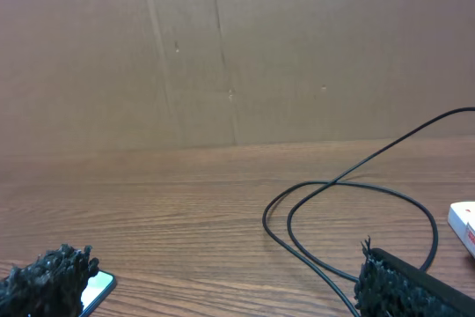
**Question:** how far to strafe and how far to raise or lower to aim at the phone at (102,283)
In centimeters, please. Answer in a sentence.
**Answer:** To face the phone at (102,283) head-on, the hand should translate 14.7 centimeters to the left and 20.1 centimeters down.

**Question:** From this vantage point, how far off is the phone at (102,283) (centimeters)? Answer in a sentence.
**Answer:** The camera sees the phone at (102,283) at a depth of 33.3 centimeters.

